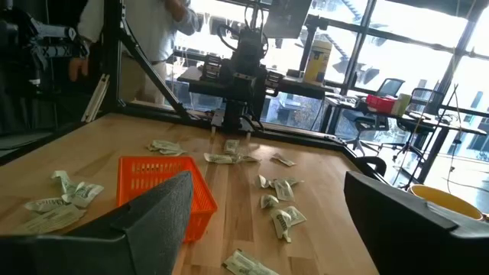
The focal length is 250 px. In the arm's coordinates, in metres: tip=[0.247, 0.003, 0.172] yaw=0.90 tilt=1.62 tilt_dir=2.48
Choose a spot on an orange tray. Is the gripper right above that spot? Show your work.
Orange tray: at (145, 171)
Spot straight below the gripper: below the picture
Gap right in the picture ≈ -0.150 m
Gap up in the picture ≈ 0.257 m
Picture right, in the arm's axes = (cos(yaw), sin(yaw)) = (cos(0.90), sin(0.90)) = (0.622, 0.783)
Picture up, in the arm's axes = (-sin(yaw), cos(yaw)) = (-0.783, 0.622)
Move = gap right · picture right + gap up · picture up = -0.150 · (0.622, 0.783) + 0.257 · (-0.783, 0.622) = (-0.295, 0.042) m
New position = tip + move = (0.247, 0.003) + (-0.295, 0.042) = (-0.048, 0.045) m
Distance to move = √((-0.295)² + 0.042²) = 0.298 m
Lined up (within 0.02 m)? 0.298 ≥ 0.02, so no
